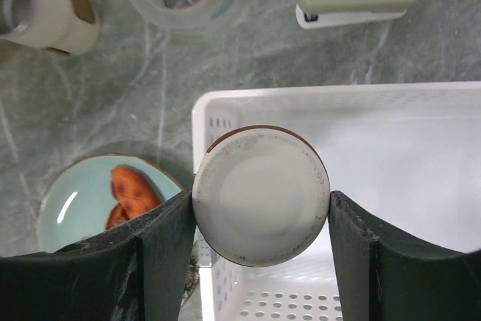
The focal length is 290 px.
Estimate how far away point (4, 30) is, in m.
0.263
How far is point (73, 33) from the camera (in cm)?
28.8
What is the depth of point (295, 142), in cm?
13.0
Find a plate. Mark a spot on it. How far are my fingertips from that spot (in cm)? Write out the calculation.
Where the fingertips would meet: pixel (264, 195), depth ≈ 14.9 cm
Plate: pixel (261, 182), depth ≈ 13.0 cm
Forward = object depth - fingertip depth = 13.0 - 14.9 = -1.9 cm
Right of the fingertips ≈ -0.1 cm
Down from the fingertips ≈ -0.8 cm
Distance = √(forward² + right² + down²) = √((-1.9)² + (-0.1)² + (-0.8)²) = 2.1 cm
